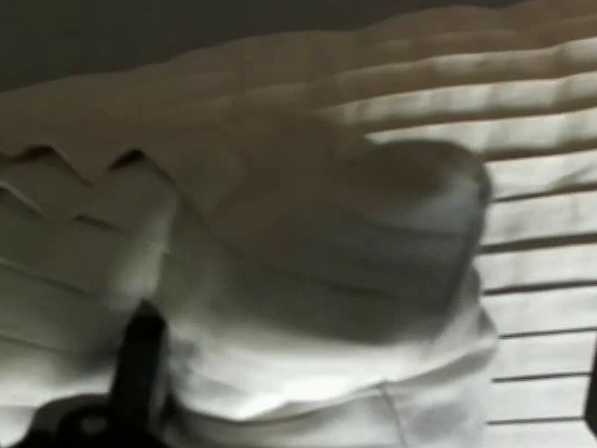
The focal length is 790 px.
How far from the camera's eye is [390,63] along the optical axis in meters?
0.279

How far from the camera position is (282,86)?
0.904ft

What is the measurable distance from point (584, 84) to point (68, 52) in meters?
0.244

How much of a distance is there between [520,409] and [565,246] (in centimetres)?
5.8

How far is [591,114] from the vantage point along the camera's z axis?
0.267 meters

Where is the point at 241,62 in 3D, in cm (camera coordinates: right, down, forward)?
(-2.1, -5.7, 28.6)

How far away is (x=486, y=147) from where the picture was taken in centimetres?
26.9

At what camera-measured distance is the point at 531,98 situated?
0.271 metres

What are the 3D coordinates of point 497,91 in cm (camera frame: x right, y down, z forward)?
(6.4, -4.3, 27.2)

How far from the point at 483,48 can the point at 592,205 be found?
0.209 ft

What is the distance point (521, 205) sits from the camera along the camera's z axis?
268mm

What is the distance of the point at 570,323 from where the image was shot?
270 millimetres

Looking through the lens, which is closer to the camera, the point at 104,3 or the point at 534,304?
the point at 534,304

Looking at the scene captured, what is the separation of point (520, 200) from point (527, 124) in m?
0.025

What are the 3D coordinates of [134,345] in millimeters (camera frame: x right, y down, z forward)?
(-30, 22, 140)

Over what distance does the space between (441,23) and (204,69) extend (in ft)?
0.278

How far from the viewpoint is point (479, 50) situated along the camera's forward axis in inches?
10.97

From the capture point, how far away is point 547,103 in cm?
27.1
